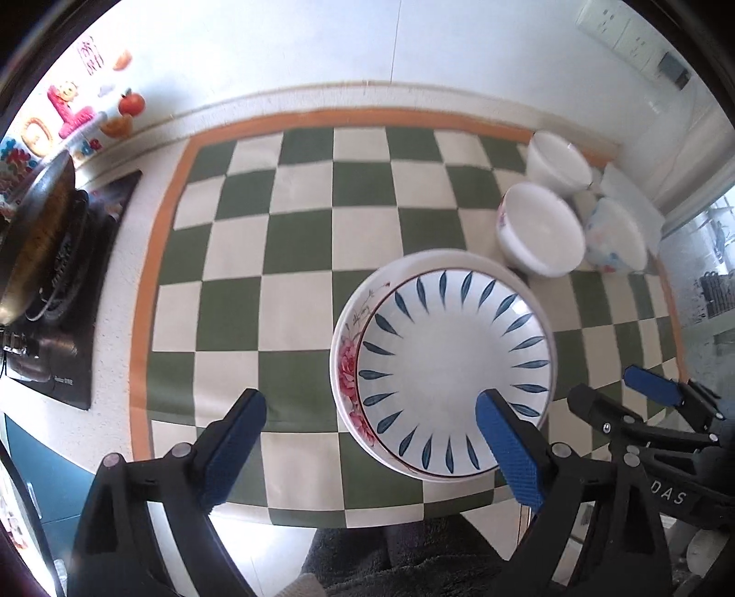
**Report the depth value at pixel (225,108). In centimeters, please. Roughly is fine. Tell me briefly.**
From the lens, pixel (225,108) is about 32 cm away.

**Answer this for the image: pixel (506,227) closer to the camera than pixel (546,457)? Yes or no?**
no

**Does pixel (199,388) or pixel (562,152) sit farther from the camera? Tell me briefly.**
Between pixel (562,152) and pixel (199,388), the one that lies farther from the camera is pixel (562,152).

